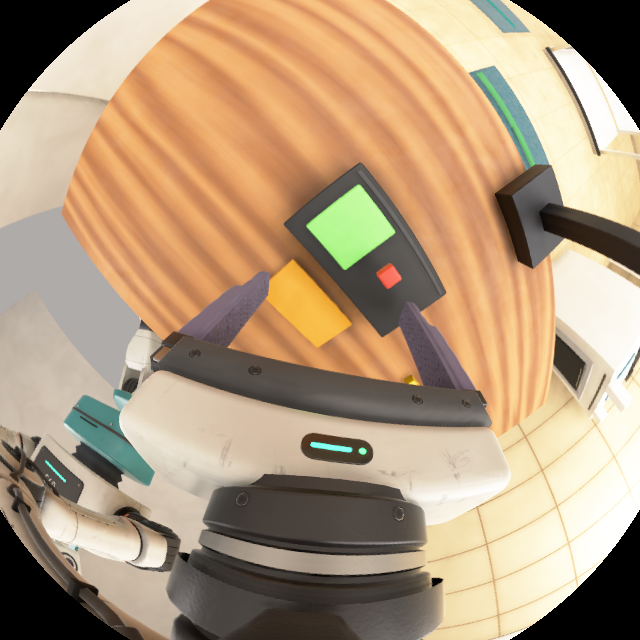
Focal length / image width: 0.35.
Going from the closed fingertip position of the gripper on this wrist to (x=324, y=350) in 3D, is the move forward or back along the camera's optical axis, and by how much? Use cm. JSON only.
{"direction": "forward", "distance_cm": 10.3}

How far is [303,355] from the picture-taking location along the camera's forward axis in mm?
315

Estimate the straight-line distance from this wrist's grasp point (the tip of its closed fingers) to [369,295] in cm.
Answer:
3.6

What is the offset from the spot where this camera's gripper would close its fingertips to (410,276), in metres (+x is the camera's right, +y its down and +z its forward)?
(0.074, -0.022, 0.001)

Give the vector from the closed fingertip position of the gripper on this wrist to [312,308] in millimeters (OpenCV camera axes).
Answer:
(-24, 7, 64)

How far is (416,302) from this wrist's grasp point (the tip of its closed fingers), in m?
0.088

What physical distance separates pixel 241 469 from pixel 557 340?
1.625 metres

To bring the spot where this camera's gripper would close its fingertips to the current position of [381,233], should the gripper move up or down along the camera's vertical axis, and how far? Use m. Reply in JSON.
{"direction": "up", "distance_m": 0.056}

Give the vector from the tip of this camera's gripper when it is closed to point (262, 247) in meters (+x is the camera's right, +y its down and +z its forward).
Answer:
(-0.081, -0.061, 0.033)

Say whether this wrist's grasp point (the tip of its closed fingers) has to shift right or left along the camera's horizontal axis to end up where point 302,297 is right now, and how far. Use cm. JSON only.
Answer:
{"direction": "left", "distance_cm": 3.6}

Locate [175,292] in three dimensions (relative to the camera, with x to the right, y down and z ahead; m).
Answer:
(-0.203, -0.039, 0.268)

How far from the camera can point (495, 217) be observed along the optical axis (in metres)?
0.204

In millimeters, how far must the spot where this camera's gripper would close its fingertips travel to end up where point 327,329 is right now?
86

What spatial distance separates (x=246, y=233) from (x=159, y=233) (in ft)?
0.418

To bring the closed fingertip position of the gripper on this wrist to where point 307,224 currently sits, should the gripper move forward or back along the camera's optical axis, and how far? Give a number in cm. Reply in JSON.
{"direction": "back", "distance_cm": 2.3}

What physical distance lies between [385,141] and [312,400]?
24.9 cm

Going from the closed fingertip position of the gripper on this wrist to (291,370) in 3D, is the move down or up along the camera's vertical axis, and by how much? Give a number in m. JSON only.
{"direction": "down", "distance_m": 0.038}

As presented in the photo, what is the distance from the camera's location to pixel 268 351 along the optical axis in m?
0.313

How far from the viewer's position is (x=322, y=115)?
163 millimetres

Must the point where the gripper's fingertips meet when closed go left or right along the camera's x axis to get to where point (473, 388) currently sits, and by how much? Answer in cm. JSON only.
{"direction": "right", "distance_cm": 6.8}
